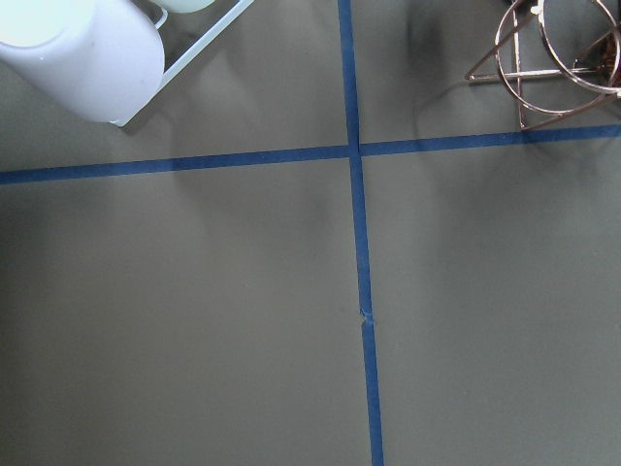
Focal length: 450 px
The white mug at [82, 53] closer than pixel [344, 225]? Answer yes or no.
yes
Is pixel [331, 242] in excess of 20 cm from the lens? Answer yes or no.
yes
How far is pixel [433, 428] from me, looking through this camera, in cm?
37.2
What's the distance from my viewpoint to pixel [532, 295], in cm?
36.7
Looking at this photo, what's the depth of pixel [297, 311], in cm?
36.6
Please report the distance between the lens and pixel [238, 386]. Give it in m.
0.368
